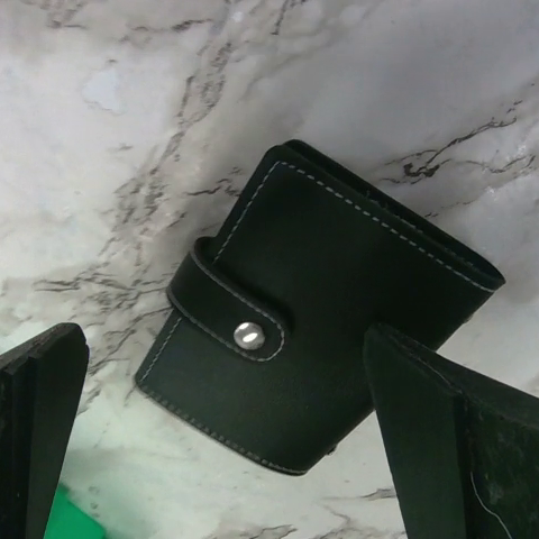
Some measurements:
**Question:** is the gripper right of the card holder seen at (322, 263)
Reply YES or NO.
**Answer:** NO

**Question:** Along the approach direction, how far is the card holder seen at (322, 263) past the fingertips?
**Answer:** 10 millimeters

